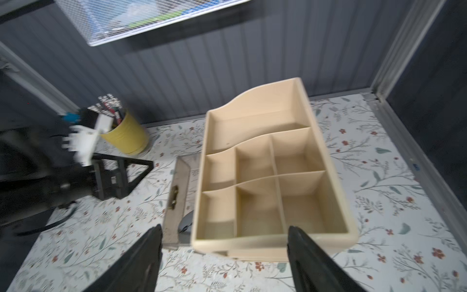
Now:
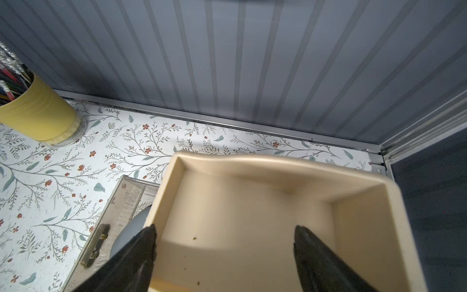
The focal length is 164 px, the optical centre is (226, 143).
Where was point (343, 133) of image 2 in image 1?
[338, 87]
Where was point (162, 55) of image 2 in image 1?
[196, 73]
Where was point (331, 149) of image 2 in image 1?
[331, 100]
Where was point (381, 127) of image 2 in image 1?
[363, 72]
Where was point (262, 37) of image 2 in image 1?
[257, 38]
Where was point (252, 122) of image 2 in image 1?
hidden
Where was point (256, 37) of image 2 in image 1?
[254, 40]
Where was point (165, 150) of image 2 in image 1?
hidden
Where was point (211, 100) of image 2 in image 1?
[232, 95]
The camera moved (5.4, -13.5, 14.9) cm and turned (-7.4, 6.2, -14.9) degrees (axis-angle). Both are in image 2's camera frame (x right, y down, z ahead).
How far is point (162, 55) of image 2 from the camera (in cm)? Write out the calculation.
In image 1: (196, 73)
Lens distortion: small, but non-square pixels can throw off triangulation
Depth by eye ≈ 37.1 cm
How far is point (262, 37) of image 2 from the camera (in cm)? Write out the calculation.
In image 1: (257, 38)
Lens distortion: small, but non-square pixels can throw off triangulation
Depth by eye ≈ 29.5 cm
